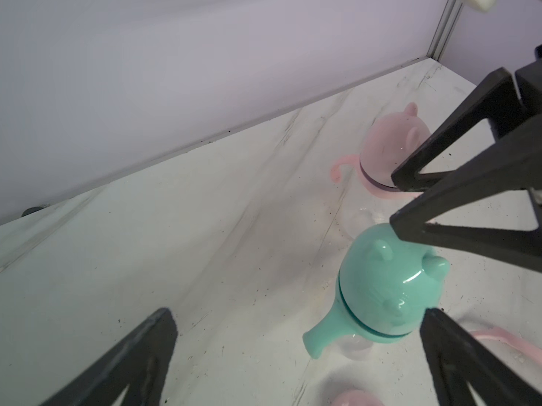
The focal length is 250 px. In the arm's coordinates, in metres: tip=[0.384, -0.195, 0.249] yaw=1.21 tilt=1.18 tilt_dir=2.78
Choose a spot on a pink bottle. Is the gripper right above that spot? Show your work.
Pink bottle: pixel (397, 134)
Going straight down, the gripper lands at: (300, 380)
Offset right in the picture ≈ 0.089 m
Offset up in the picture ≈ 0.160 m
Picture right, in the arm's axes = (cos(yaw), sin(yaw)) = (cos(1.21), sin(1.21)) = (0.353, 0.936)
Picture up, in the arm's axes = (-sin(yaw), cos(yaw)) = (-0.936, 0.353)
Move = offset right × picture right + offset up × picture up = 0.089 × (0.353, 0.936) + 0.160 × (-0.936, 0.353) = (-0.118, 0.140) m
Goal = tip + move = (0.384, -0.195) + (-0.118, 0.140) = (0.266, -0.055) m
Length of the move = √((-0.118)² + 0.140²) = 0.183 m
Lined up (within 0.02 m)? 0.183 ≥ 0.02, so no
